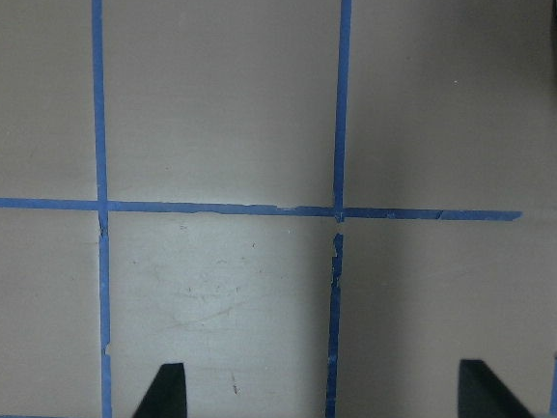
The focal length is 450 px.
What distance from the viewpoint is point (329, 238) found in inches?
17.96

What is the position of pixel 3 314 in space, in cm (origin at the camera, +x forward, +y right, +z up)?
(47.2, -28.9, -11.1)

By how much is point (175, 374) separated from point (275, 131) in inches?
13.15

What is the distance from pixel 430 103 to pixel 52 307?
438mm

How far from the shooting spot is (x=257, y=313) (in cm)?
46.7

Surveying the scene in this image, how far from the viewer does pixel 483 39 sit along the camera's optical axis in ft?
1.410

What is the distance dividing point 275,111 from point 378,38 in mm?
121

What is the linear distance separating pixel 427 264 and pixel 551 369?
0.585 feet

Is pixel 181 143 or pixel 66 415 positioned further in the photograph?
pixel 66 415

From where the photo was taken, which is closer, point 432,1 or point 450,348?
point 432,1

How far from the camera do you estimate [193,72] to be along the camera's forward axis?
438 mm

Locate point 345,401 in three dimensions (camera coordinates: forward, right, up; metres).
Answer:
(0.478, 0.071, -0.206)

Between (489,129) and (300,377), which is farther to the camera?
(300,377)

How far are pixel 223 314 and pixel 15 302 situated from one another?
0.218 m

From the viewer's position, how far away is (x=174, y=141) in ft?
1.466

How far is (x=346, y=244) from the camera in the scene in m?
0.457

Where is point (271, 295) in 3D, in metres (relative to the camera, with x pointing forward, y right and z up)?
(0.465, -0.007, -0.090)

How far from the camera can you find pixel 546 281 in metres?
0.458

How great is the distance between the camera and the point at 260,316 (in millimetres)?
467

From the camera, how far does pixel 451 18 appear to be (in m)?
0.428

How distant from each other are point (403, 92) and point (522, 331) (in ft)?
0.914
